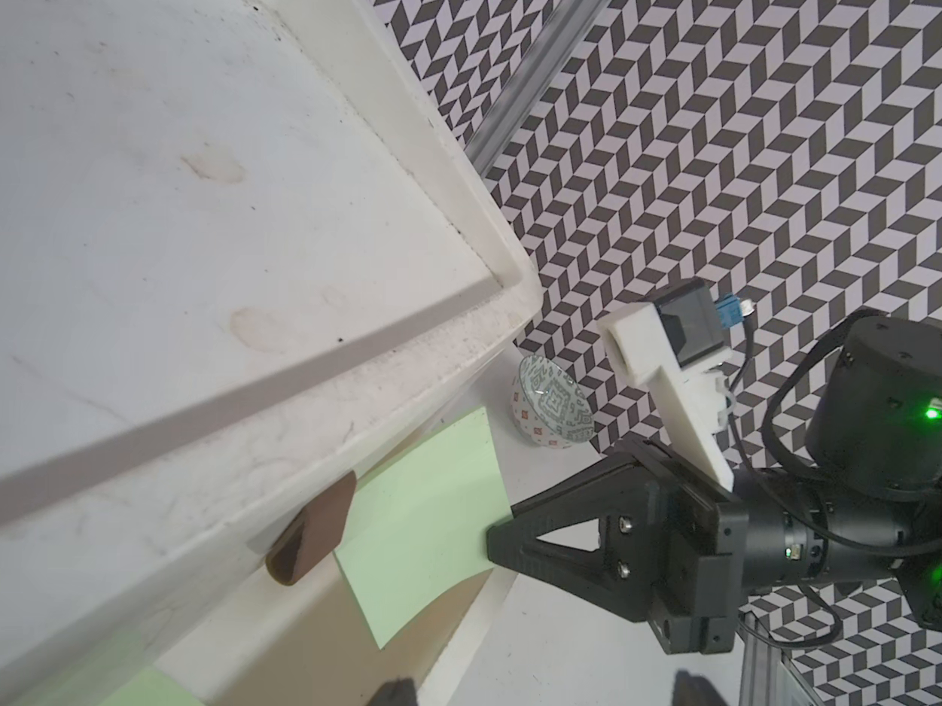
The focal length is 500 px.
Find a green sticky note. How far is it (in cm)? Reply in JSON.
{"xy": [428, 503], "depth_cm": 22.0}
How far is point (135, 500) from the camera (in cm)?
8.2
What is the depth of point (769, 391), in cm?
65.6
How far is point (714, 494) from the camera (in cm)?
21.2
